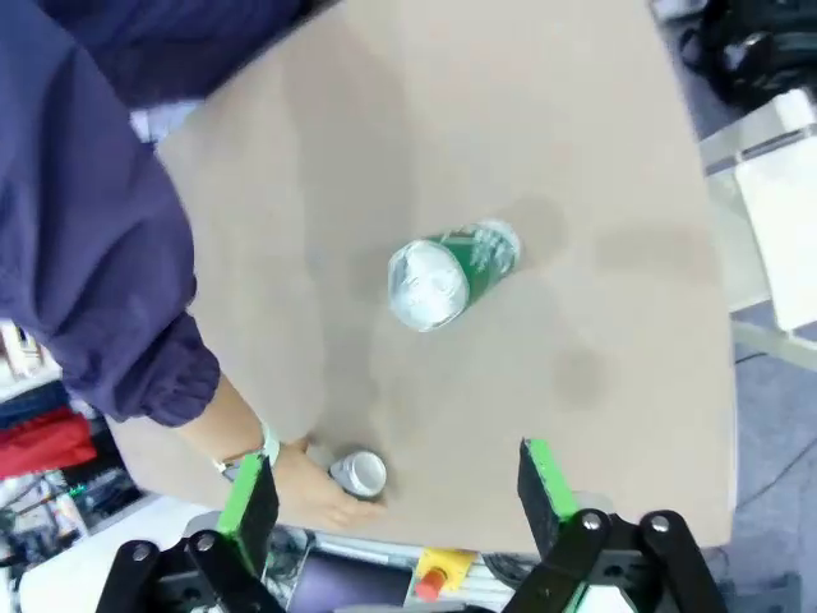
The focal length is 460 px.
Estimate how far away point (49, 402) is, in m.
1.502
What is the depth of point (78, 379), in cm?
24.1
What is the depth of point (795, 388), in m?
0.918
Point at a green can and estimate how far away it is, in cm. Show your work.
Position in the image: (441, 273)
Opposite edges: (436, 236), (471, 305)
Size in pixels = √((471 - 436)² + (305 - 236)²) = 77 px
Physical size ≈ 4.5 cm
Distance = focal length × physical size / size in pixels = 460 × 4.5 / 77 = 26.9 cm
